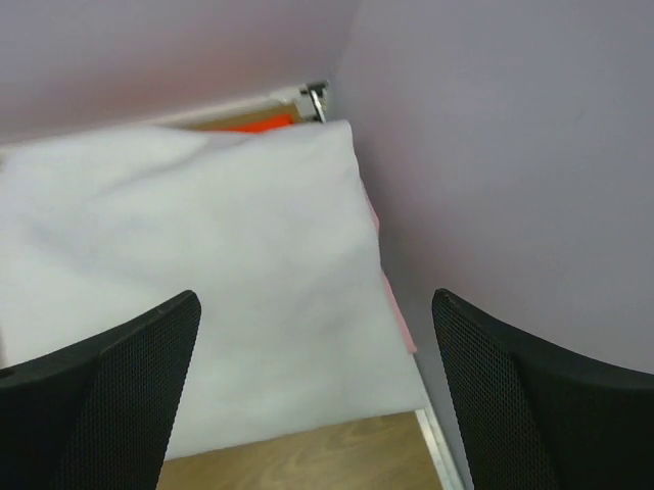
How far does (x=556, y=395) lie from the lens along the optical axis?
68mm

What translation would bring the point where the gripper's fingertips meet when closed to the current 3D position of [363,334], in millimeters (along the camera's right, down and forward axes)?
(28, 38, 117)

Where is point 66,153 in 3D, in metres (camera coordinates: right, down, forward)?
(-0.174, -0.062, 0.262)

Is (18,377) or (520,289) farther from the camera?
(520,289)

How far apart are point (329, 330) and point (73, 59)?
0.242 m

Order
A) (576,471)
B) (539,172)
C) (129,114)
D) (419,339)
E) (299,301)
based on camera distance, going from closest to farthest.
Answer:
(576,471), (539,172), (299,301), (129,114), (419,339)

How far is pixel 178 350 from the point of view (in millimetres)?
127

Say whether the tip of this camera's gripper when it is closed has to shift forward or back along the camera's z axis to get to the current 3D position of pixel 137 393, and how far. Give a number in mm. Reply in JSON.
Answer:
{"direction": "back", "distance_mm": 48}

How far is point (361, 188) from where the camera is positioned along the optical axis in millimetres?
312

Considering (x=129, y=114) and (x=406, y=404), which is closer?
(x=406, y=404)

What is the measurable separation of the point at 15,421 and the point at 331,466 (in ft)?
0.967

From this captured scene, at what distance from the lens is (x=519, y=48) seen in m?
0.195

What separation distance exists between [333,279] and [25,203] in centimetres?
20.1

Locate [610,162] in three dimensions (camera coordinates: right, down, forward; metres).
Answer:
(0.122, -0.037, 0.172)

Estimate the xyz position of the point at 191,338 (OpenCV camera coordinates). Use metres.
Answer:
(-0.048, 0.032, 0.139)

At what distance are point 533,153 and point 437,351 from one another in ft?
0.663

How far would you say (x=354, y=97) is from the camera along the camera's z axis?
0.359 metres

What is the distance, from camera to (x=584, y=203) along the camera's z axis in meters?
0.189

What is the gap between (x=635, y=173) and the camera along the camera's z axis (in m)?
0.164

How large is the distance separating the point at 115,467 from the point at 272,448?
0.783ft

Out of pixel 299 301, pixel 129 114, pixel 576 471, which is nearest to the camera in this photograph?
pixel 576 471

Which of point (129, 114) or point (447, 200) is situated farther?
point (129, 114)

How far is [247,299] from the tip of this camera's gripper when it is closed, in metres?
0.126

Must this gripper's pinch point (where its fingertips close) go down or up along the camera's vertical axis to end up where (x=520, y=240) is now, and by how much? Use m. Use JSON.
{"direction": "up", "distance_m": 0.024}

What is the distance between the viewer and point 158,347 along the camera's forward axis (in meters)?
0.113

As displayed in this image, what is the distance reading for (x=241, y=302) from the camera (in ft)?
0.866

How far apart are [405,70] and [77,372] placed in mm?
273
